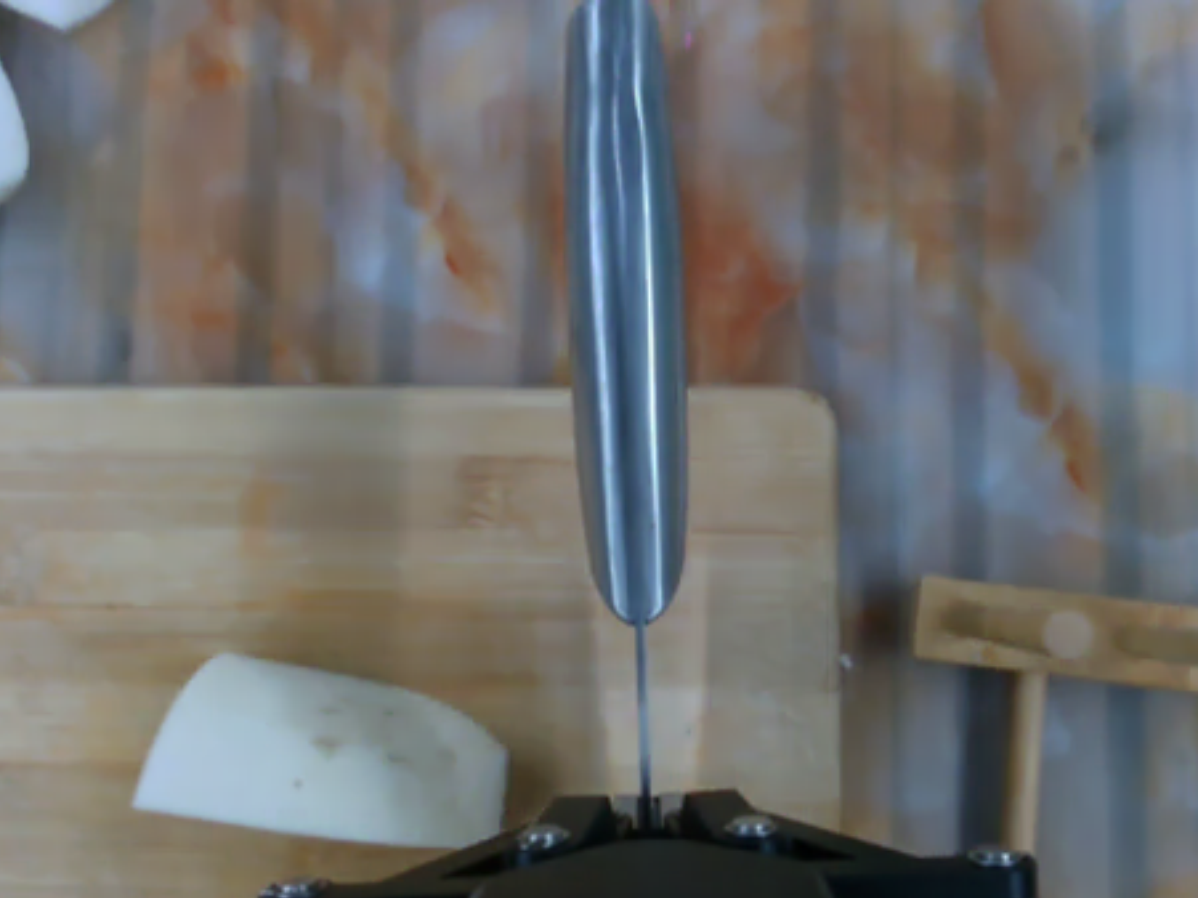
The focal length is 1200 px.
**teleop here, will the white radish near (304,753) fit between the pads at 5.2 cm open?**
yes

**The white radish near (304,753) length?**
8.2 cm

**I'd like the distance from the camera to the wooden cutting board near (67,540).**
32.1 cm

